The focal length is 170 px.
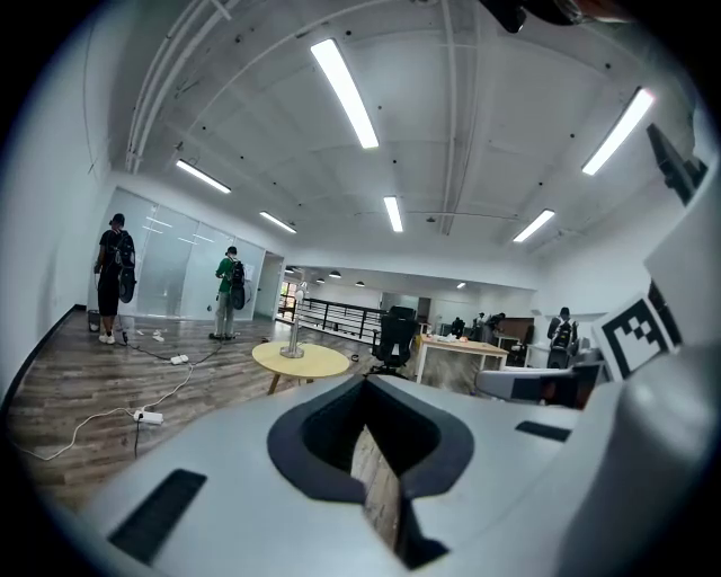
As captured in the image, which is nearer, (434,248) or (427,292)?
(434,248)

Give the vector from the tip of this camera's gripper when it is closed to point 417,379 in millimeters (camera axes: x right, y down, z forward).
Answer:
(749, 1196, 2045)

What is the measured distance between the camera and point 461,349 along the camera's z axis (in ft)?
6.528

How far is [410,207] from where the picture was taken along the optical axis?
395.4 cm

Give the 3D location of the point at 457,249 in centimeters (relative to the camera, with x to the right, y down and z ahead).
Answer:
(263.2, -111.4, 430.3)

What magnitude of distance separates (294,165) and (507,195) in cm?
453.5

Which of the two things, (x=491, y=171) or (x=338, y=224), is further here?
(x=338, y=224)

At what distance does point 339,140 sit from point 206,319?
5238 millimetres

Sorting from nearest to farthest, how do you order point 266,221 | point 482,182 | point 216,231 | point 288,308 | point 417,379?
point 417,379, point 482,182, point 216,231, point 266,221, point 288,308

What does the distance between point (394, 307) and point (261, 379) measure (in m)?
1.968

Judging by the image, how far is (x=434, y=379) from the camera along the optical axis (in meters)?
2.721

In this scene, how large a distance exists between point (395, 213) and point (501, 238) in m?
3.429

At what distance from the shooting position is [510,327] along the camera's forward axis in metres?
4.860

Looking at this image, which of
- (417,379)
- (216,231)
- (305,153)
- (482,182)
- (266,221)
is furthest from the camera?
(266,221)

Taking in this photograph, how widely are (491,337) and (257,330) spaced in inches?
288.13

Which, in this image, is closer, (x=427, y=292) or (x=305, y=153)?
(x=305, y=153)

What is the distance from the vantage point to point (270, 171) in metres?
3.352

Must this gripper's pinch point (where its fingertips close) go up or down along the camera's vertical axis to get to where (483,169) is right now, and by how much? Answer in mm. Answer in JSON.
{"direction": "up", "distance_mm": 2146}

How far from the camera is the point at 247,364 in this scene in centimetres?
203.4

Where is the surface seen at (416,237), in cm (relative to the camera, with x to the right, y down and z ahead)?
(153.8, -151.9, 468.0)

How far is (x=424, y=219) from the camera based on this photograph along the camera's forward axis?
13.930 ft

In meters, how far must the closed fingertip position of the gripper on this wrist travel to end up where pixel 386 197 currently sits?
2.969

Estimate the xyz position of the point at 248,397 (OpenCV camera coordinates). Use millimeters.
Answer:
(-1154, 1086, 1355)

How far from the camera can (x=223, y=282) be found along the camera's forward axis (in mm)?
2811

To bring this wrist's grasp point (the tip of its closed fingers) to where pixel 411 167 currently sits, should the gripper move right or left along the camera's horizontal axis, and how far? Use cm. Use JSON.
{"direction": "right", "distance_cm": 90.8}

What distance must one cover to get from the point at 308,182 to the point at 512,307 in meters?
7.576

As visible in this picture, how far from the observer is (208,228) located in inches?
133.77
